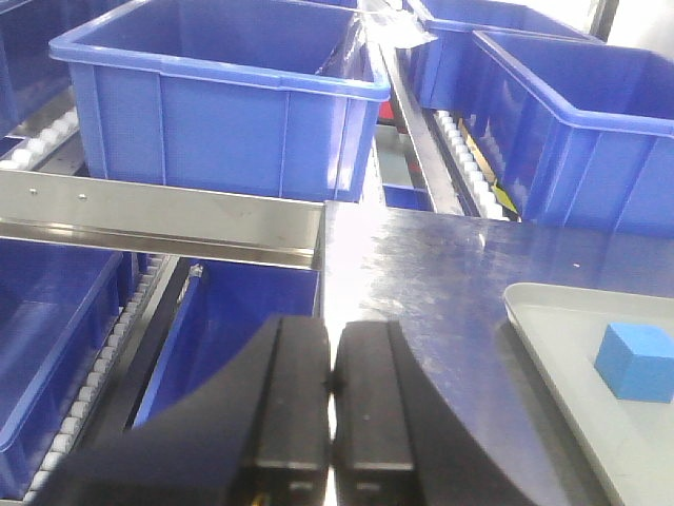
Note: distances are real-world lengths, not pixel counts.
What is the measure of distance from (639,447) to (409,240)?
0.917ft

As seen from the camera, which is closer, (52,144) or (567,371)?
(567,371)

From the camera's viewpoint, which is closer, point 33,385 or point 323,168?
point 323,168

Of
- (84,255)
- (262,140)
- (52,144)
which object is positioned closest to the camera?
(262,140)

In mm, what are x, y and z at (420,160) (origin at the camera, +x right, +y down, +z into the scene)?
(147, -102, 794)

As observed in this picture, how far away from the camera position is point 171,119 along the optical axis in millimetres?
563

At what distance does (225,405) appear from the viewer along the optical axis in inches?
3.22

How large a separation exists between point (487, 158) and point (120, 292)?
0.856 meters

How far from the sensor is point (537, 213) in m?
0.630

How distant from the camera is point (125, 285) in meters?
1.213

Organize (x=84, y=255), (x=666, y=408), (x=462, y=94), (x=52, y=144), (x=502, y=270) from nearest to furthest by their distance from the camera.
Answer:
(x=666, y=408), (x=502, y=270), (x=52, y=144), (x=462, y=94), (x=84, y=255)

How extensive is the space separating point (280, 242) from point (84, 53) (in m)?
0.298

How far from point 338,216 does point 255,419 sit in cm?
49.7

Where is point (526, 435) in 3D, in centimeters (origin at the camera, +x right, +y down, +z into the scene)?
(12.0, 12.4, 31.3)

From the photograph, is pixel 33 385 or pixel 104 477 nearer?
pixel 104 477

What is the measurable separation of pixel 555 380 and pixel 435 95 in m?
0.740

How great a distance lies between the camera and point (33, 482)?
0.861m

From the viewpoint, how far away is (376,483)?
0.073 metres

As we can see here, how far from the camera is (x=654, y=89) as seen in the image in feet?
2.802

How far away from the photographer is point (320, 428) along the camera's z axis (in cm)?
8.3

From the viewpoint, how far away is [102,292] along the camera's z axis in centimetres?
107.9

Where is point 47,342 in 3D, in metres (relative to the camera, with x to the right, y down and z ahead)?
(-0.593, 0.245, 1.133)

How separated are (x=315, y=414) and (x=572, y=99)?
982 millimetres
